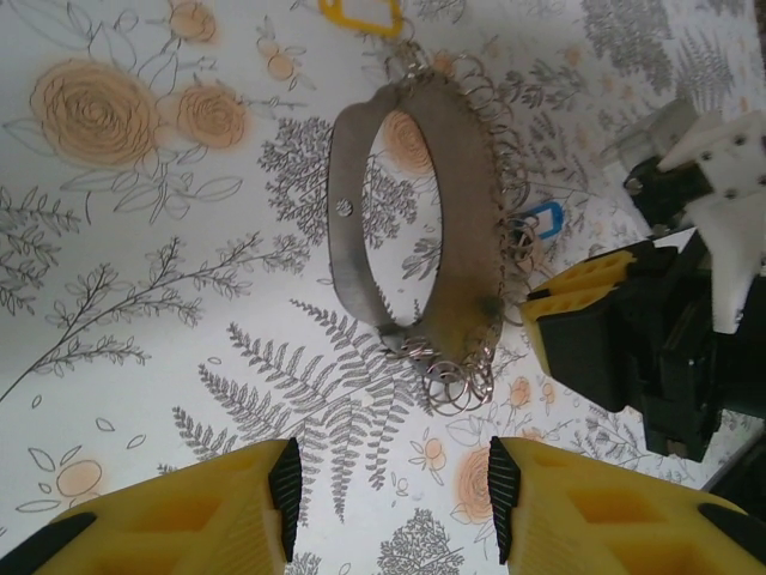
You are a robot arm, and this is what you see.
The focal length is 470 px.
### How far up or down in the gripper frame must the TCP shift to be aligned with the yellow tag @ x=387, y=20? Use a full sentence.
The up/down move of the end effector in its own frame that lines it up with the yellow tag @ x=387, y=20 is 9.2 cm up.

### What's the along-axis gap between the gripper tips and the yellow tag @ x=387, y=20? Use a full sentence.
Ignoring sideways offset, the yellow tag @ x=387, y=20 is ahead of the fingertips along the gripper's pointing direction by 21.9 cm.

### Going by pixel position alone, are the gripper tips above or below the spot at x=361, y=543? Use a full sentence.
In the frame, the gripper tips are above the spot at x=361, y=543.

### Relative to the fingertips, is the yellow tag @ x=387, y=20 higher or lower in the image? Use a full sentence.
In the image, the yellow tag @ x=387, y=20 appears higher than the fingertips.

